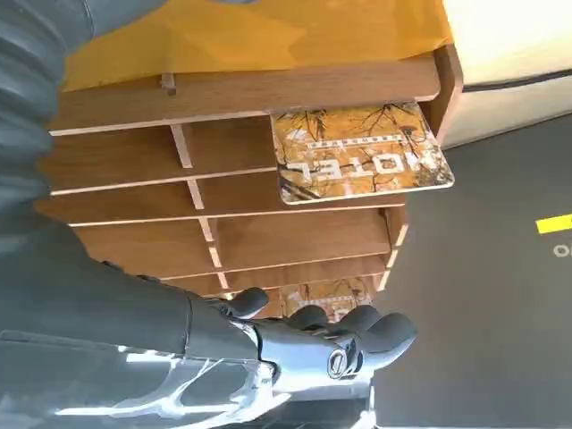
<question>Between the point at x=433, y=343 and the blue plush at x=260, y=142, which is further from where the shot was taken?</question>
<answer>I can't spot any blue plush.</answer>
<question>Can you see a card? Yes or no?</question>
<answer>Yes.</answer>
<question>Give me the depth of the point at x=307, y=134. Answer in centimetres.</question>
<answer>I'd say 12.9 cm.</answer>
